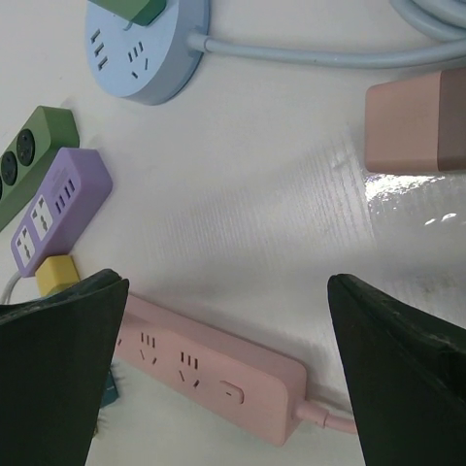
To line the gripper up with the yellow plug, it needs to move 7 inches left.
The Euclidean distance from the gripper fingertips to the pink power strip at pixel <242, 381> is 4 inches.
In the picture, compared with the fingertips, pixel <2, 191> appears higher.
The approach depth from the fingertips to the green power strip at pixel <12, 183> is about 8 inches.
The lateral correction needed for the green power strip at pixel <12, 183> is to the left.
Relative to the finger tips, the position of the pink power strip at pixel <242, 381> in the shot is lower.
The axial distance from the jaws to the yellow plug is 5 inches.
